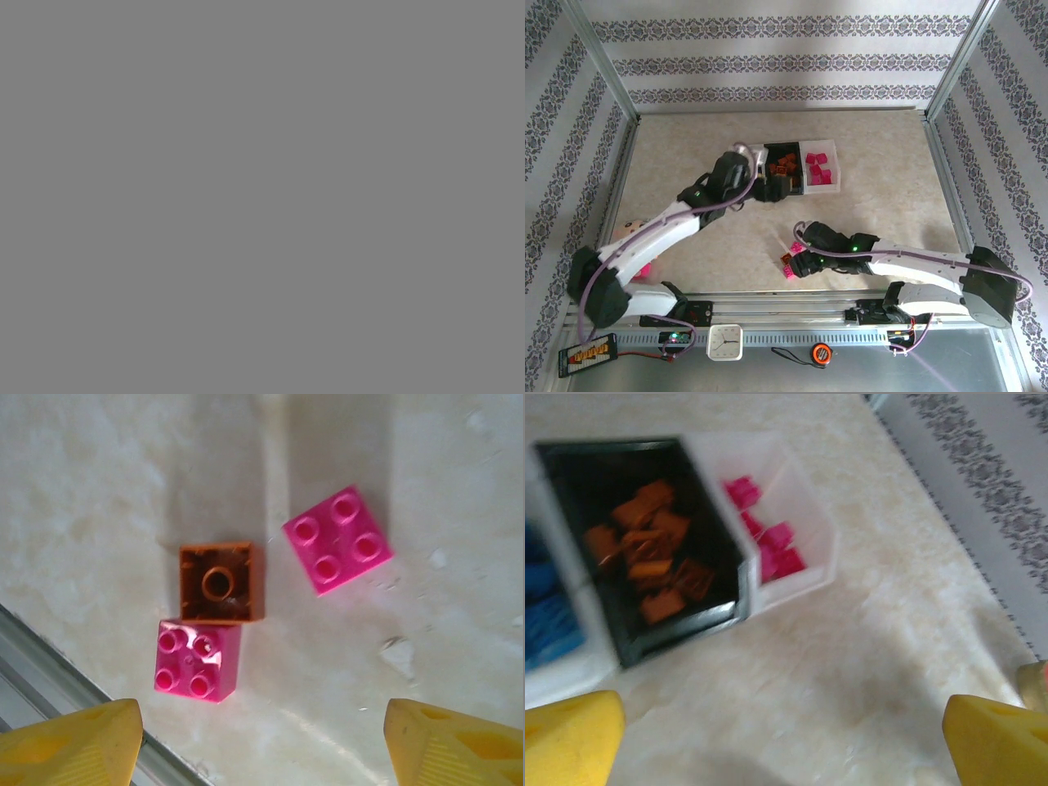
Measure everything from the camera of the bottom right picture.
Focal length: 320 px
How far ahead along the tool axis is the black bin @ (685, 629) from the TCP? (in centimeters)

Around 16.1 cm.

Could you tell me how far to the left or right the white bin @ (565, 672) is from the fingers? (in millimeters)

Left 150 mm.

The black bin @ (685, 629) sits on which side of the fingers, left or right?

Left.

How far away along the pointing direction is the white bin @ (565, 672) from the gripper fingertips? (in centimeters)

Around 10.2 cm.

